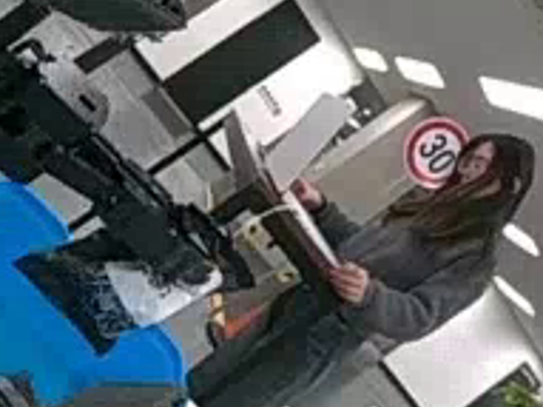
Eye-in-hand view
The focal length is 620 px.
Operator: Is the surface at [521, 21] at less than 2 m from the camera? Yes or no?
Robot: no
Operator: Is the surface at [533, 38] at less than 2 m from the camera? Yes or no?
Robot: no
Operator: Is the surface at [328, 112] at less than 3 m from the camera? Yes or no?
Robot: yes
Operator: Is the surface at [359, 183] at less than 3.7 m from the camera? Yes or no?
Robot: no
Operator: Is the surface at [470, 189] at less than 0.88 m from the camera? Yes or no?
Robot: no
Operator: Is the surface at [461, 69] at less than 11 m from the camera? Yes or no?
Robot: yes
